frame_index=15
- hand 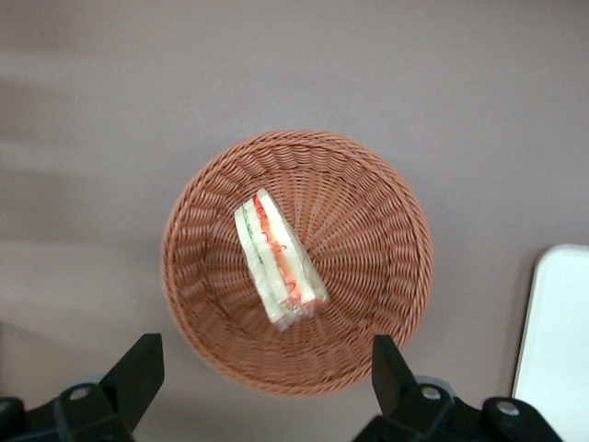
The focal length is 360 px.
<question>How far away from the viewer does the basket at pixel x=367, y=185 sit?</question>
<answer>approximately 40.0 centimetres</answer>
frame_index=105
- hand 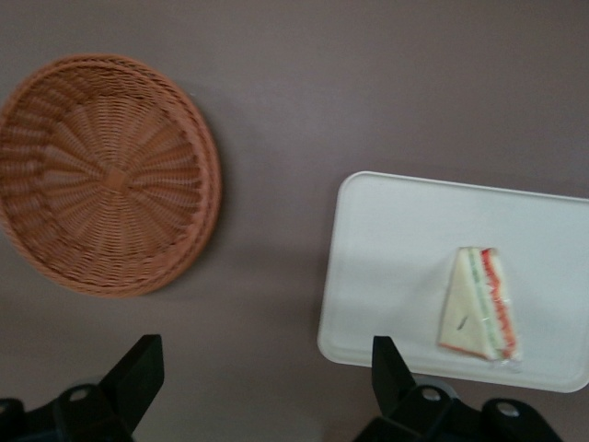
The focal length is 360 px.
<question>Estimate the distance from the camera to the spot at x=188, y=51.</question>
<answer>approximately 45.7 centimetres</answer>
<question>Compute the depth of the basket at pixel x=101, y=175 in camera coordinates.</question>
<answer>approximately 47.1 centimetres</answer>
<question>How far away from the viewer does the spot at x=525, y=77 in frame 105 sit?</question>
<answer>approximately 44.6 centimetres</answer>
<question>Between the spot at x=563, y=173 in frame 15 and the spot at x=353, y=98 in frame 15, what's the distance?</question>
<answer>approximately 27.0 centimetres</answer>
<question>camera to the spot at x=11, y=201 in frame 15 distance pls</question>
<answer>approximately 43.1 centimetres</answer>
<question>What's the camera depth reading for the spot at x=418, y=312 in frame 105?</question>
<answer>approximately 49.2 centimetres</answer>
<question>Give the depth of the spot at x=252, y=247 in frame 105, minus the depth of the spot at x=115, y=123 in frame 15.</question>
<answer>6.8 centimetres</answer>
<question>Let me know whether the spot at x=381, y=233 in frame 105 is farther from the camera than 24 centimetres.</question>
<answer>yes</answer>
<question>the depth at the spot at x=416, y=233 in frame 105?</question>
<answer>approximately 47.7 centimetres</answer>
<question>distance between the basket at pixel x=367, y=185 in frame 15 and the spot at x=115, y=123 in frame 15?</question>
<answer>approximately 30.5 centimetres</answer>
